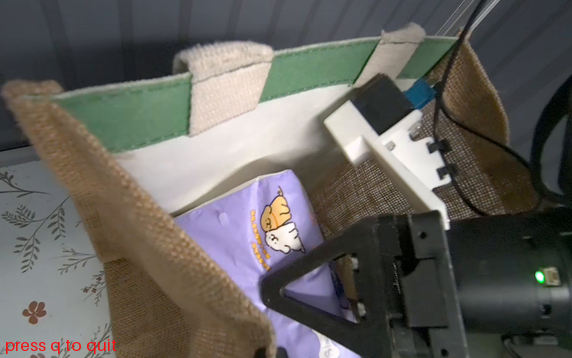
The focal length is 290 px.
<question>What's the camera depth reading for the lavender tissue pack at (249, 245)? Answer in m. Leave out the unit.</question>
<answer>0.171</answer>
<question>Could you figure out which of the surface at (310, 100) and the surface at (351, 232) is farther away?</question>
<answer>surface at (310, 100)</answer>
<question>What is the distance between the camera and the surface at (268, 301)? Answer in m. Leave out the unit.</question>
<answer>0.165</answer>
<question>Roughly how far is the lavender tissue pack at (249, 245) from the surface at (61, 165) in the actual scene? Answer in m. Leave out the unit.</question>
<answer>0.102</answer>
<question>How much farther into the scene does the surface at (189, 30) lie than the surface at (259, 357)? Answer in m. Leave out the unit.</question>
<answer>0.224</answer>
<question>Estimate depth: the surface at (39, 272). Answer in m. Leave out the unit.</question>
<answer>0.242</answer>
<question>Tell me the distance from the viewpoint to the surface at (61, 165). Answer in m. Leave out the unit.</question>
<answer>0.097</answer>
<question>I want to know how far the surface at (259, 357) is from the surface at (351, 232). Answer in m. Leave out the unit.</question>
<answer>0.076</answer>
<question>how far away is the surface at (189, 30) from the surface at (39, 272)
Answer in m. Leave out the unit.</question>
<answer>0.262</answer>
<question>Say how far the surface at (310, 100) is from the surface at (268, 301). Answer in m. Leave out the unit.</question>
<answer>0.111</answer>
